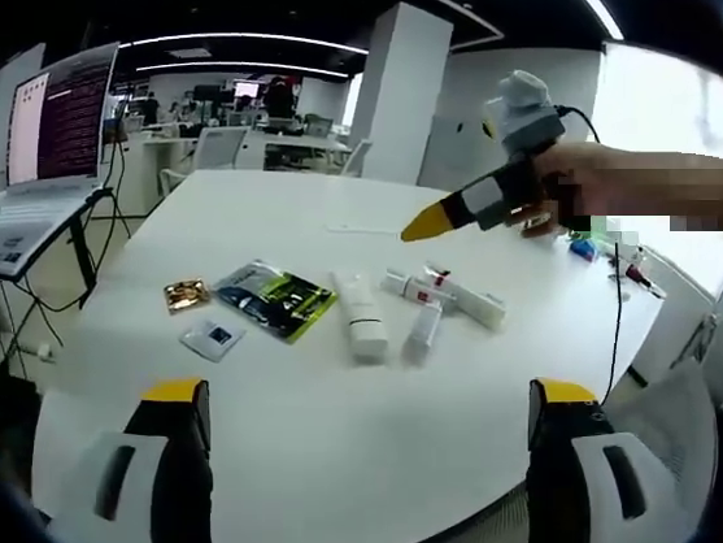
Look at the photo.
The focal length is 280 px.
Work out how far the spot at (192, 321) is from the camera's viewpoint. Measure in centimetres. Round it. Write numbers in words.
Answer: thirty centimetres
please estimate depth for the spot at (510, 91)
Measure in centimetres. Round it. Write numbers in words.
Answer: seventeen centimetres
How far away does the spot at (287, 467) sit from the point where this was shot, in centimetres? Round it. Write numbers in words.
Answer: eighteen centimetres
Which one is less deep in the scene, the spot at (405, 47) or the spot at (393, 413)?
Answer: the spot at (393, 413)
